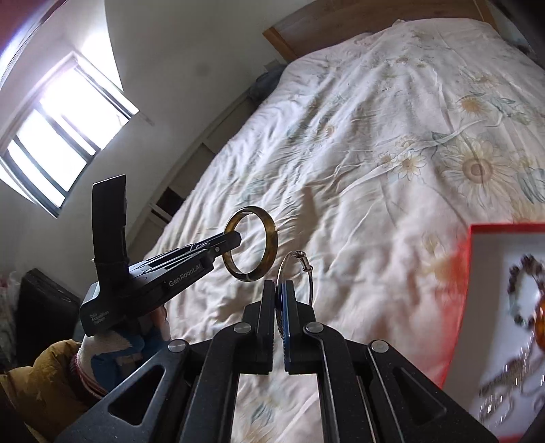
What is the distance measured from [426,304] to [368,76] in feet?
2.350

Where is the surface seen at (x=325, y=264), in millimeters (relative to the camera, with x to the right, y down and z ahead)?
(65, 43, 278)

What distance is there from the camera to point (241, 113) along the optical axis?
165.8 centimetres

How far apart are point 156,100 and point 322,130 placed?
1392mm

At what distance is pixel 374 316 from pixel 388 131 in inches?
13.05

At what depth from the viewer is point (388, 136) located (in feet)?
1.060

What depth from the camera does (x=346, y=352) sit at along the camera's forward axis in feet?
0.206

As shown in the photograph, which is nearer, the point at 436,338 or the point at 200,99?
the point at 436,338

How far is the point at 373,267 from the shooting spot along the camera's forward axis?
23.1 centimetres

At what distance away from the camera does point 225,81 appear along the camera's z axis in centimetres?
148.0

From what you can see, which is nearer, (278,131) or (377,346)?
(377,346)

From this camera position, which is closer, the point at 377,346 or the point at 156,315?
the point at 377,346

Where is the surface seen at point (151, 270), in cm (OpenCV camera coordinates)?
(-9.7, 2.9, 14.0)

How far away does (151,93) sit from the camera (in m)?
1.086

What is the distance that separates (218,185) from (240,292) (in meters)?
0.462

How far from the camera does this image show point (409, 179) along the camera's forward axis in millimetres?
248

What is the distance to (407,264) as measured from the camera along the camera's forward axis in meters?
0.203
